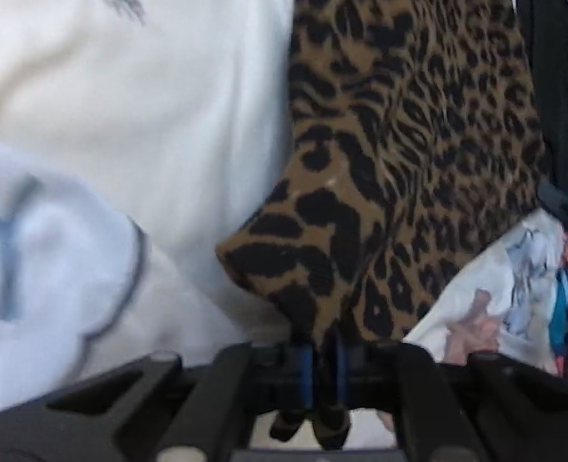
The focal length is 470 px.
how far the leopard-print garment at x=404, y=71 from the white printed blanket at x=84, y=34
16.6 cm
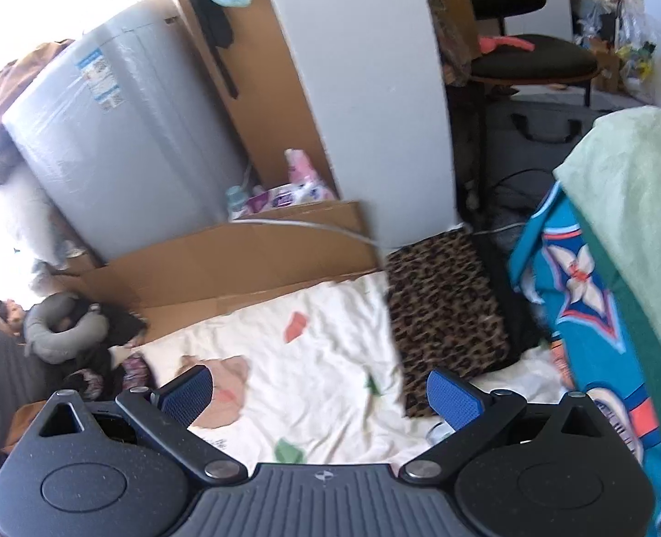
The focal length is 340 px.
how far the cardboard at x=256, y=263 from the leopard-print garment at x=444, y=309
46.2 cm
